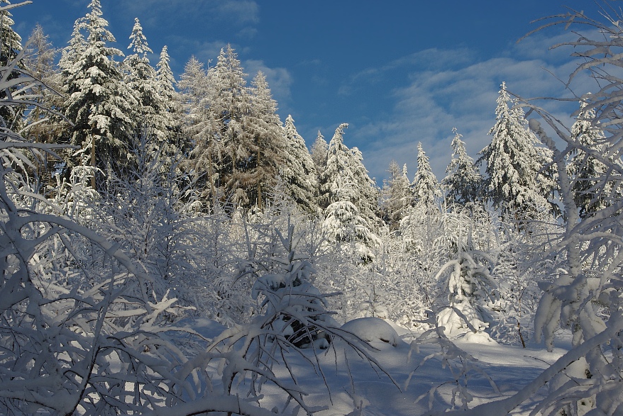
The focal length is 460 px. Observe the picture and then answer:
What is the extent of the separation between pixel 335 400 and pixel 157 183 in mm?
9925

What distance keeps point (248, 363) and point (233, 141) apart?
3294 centimetres

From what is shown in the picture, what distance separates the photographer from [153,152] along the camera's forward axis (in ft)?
44.8

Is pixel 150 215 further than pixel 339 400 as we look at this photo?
Yes

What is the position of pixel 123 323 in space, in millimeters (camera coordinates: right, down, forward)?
(-1462, 898, 3562)

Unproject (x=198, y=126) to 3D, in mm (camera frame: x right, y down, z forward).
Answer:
(-7957, -5734, 32482)

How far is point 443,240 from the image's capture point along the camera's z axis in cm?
2245

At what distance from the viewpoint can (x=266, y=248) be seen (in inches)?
610

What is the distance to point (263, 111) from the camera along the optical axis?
117ft

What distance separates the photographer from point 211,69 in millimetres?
34919

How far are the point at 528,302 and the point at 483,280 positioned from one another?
210 centimetres

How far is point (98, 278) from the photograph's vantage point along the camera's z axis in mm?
10335

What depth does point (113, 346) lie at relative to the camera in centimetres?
168

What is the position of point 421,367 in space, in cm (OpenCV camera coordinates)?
(153, 222, 641)

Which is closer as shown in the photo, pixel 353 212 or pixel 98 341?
pixel 98 341

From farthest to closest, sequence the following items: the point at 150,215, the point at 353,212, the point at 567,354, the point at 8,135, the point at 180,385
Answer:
the point at 353,212 > the point at 150,215 > the point at 8,135 > the point at 180,385 > the point at 567,354

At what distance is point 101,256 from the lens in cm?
1120

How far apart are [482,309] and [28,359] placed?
57.1ft

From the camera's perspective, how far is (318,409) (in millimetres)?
1706

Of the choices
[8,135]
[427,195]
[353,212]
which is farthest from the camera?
[427,195]

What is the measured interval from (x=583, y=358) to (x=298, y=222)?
649 inches

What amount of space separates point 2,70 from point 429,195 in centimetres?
3907

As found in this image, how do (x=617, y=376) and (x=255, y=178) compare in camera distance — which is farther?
(x=255, y=178)
